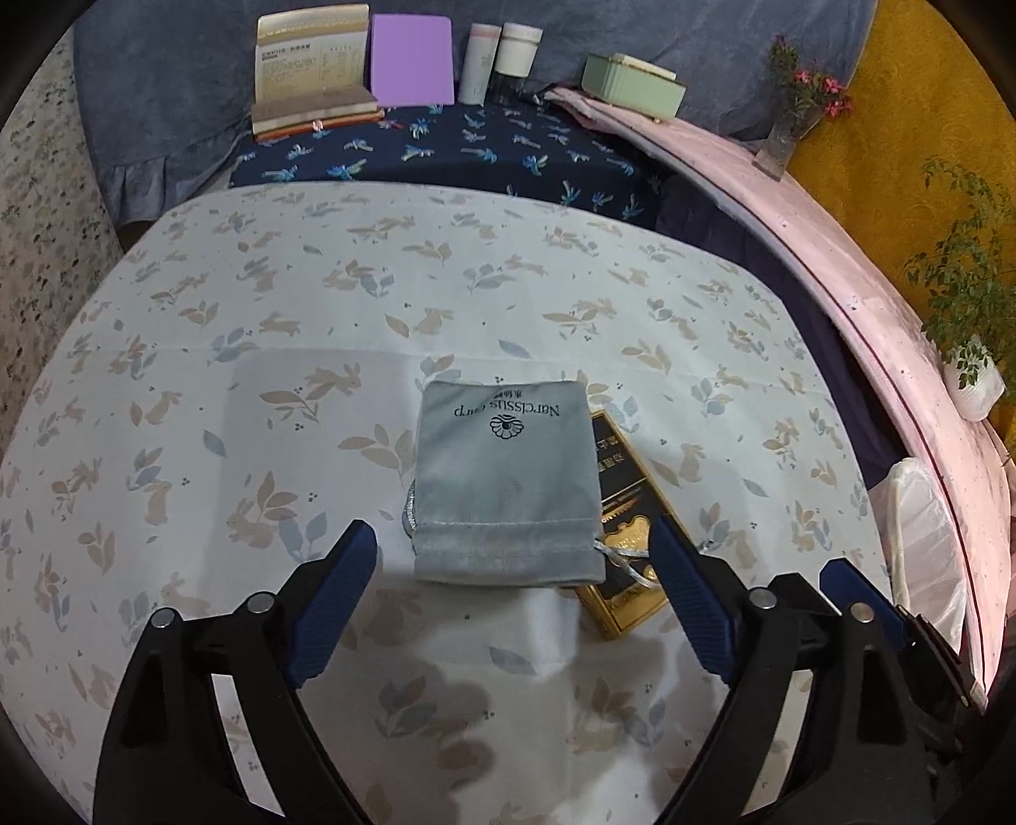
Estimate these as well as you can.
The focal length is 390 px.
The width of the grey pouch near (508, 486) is 7 centimeters.
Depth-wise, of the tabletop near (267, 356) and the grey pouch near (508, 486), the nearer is the grey pouch.
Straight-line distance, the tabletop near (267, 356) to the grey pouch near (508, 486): 14 centimeters.
